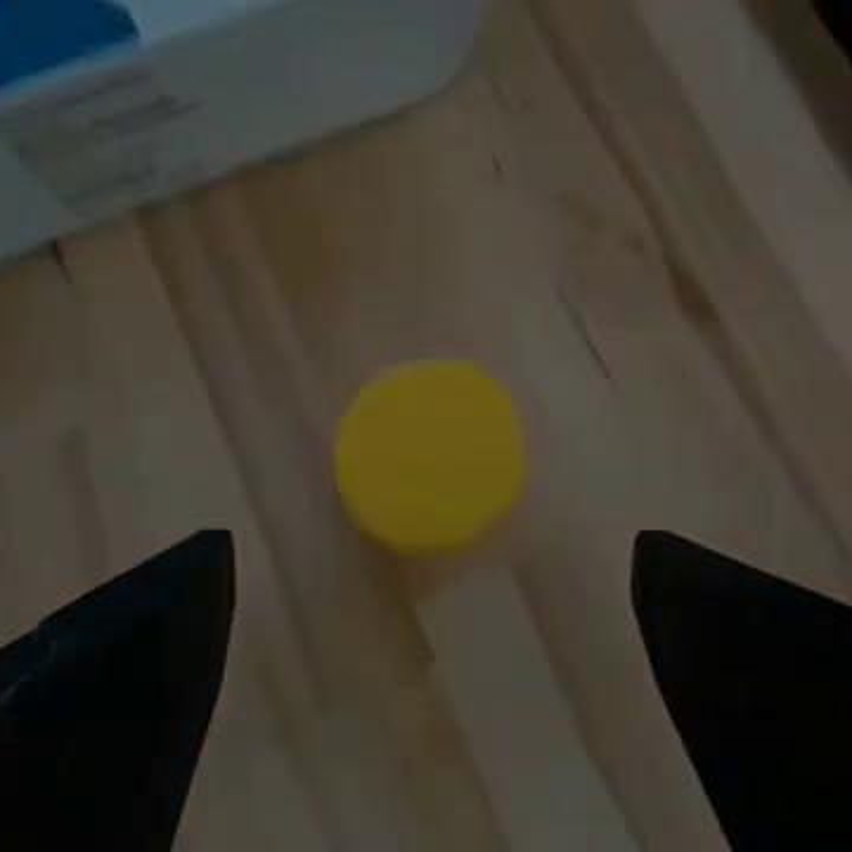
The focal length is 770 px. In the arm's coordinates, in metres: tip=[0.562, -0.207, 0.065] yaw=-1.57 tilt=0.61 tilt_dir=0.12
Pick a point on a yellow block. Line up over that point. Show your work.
Yellow block: at (429, 457)
Spot straight below the gripper: (441, 559)
Gap right in the picture ≈ -0.001 m
Gap up in the picture ≈ 0.015 m
Picture right, in the arm's axes = (cos(yaw), sin(yaw)) = (cos(-1.57), sin(-1.57)) = (0.001, -1.000)
Picture up, in the arm's axes = (-sin(yaw), cos(yaw)) = (1.000, 0.001)
Move = gap right * picture right + gap up * picture up = -0.001 * (0.001, -1.000) + 0.015 * (1.000, 0.001) = (0.015, 0.001) m
Target = tip + move = (0.562, -0.207) + (0.015, 0.001) = (0.577, -0.206) m
Length of the move = sqrt(0.015^2 + 0.001^2) = 0.015 m
Lined up already (within 0.02 m)? 0.015 < 0.02, so yes
